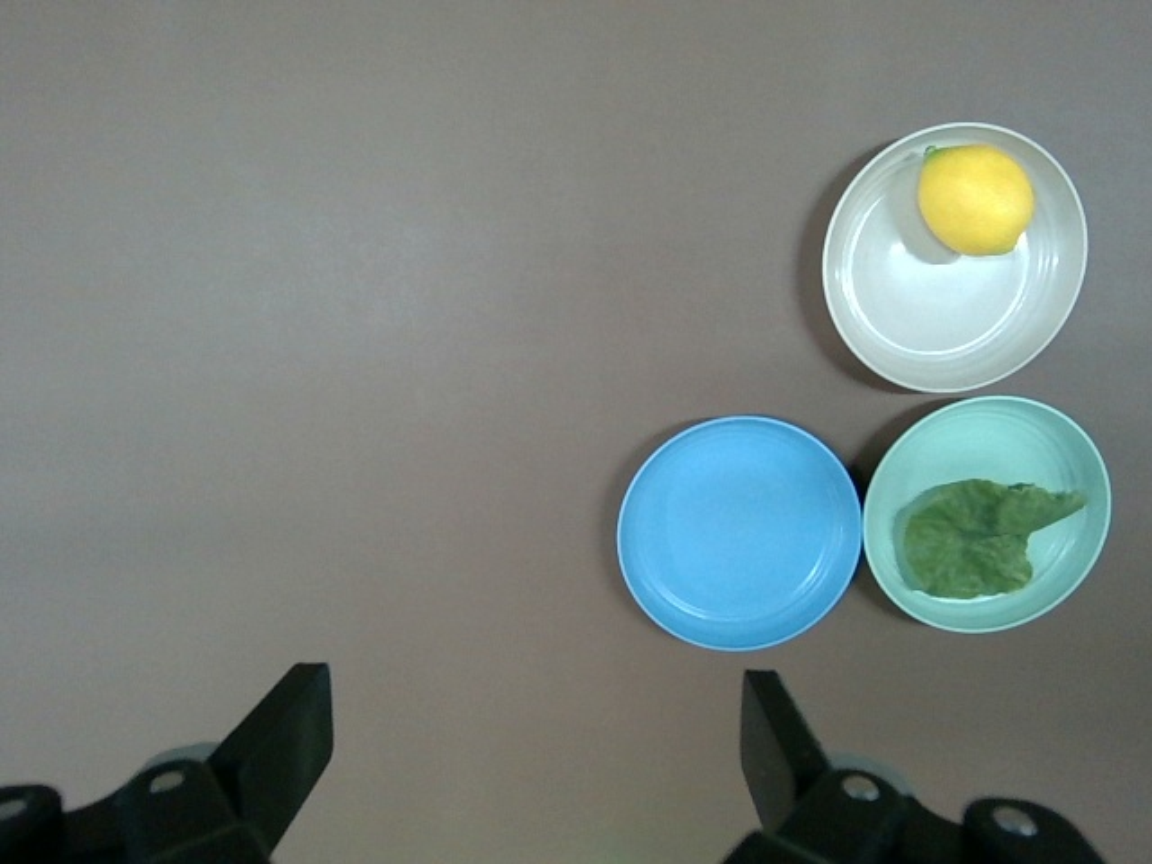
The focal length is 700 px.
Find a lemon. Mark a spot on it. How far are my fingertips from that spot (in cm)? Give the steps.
Where the fingertips would meet: pixel (537, 703), depth: about 16.4 cm
Lemon: pixel (978, 200), depth: about 47.4 cm
Forward = object depth - fingertip depth = 47.4 - 16.4 = 31.0 cm
Right of the fingertips: about 28.2 cm
Down from the fingertips: about -22.6 cm
Total distance = sqrt(forward^2 + right^2 + down^2) = sqrt(31.0^2 + 28.2^2 + (-22.6)^2) = 47.6 cm
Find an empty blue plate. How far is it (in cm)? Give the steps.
Pixel: (738, 533)
Edge pixels: (616, 533), (861, 533)
Size in pixels = 861 - 616 = 245 px
Physical size: about 19.7 cm
Distance = focal length * physical size / size in pixels = 700 * 19.7 / 245 = 56.3 cm
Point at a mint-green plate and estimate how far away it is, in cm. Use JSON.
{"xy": [1008, 443], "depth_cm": 56.0}
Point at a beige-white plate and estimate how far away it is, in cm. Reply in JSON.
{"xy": [918, 315], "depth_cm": 54.5}
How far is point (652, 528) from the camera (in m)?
0.579
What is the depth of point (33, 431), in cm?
58.4
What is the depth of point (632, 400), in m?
0.570
